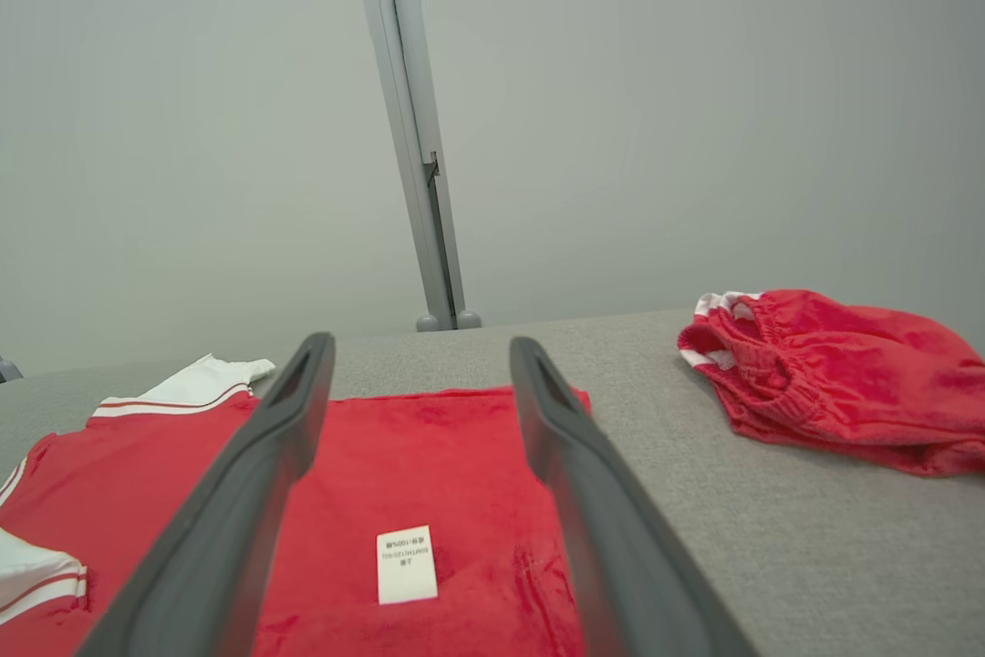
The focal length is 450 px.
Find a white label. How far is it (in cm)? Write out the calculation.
Location: (407, 578)
Endpoints: (378, 568), (432, 561)
Apparent size = sqrt((432 - 378)^2 + (568 - 561)^2) = 54 px
Real size ≈ 2.5 cm
Distance from the camera = focal length * real size / apparent size = 450 * 2.5 / 54 = 20.8 cm
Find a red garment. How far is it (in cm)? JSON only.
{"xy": [849, 380], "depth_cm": 25.1}
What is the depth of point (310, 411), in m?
0.085
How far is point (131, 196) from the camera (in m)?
0.747
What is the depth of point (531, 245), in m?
0.688
